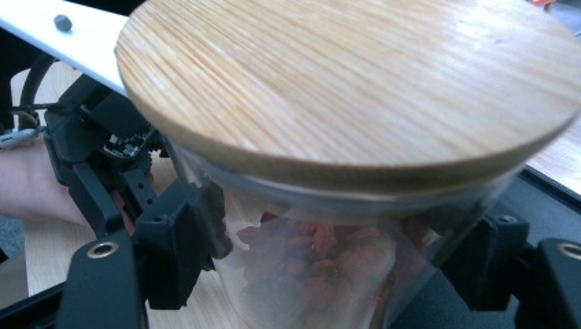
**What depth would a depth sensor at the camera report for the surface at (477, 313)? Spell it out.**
seventeen centimetres

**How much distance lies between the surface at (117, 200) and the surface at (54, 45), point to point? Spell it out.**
eight centimetres

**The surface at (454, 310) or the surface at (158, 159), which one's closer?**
the surface at (454, 310)

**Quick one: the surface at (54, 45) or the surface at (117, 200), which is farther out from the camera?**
the surface at (117, 200)

